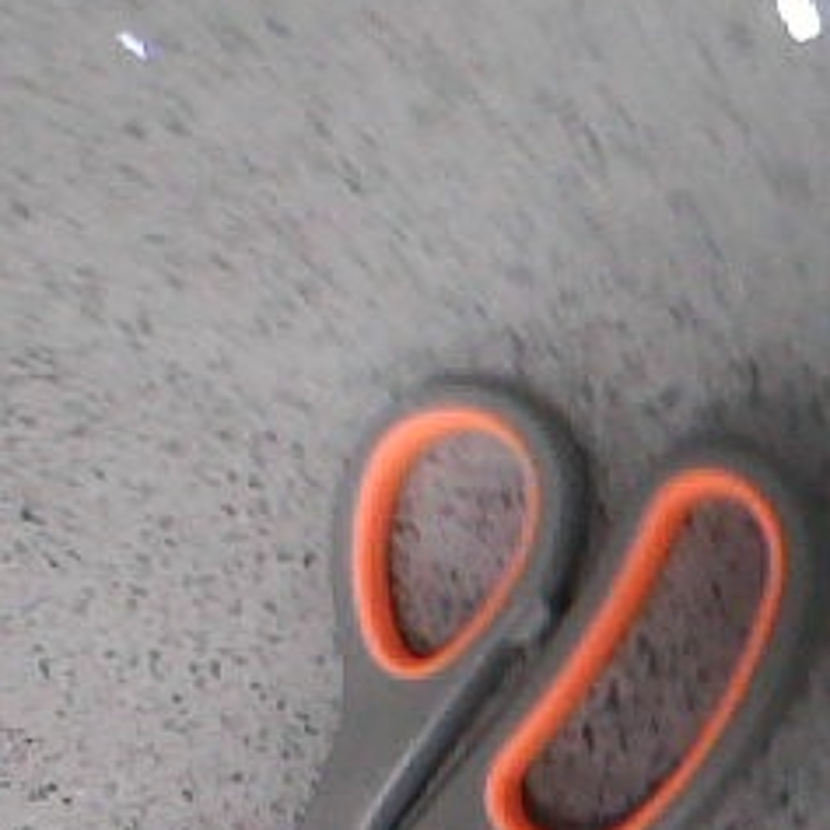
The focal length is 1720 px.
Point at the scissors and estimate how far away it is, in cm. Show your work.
Position in the image: (418, 821)
Edges: (344, 672), (758, 745)
Size in pixels = sqrt((758 - 344)**2 + (745 - 672)**2) = 420 px
Physical size ~ 6.7 cm
Depth = focal length * physical size / size in pixels = 1720 * 6.7 / 420 = 27.4 cm
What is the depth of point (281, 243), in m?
0.30
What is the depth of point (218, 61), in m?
0.30
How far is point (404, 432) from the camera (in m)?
0.28
